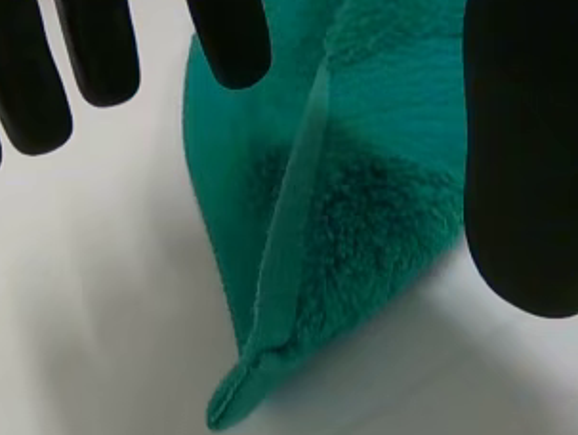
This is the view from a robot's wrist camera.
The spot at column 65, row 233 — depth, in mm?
272 mm

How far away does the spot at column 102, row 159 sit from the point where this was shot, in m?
0.301 m

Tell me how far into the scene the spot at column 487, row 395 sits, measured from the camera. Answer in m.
0.162 m

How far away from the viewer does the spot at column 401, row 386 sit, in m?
0.171 m

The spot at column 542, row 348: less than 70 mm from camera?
no

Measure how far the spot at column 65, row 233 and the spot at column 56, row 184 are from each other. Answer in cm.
3.8 cm

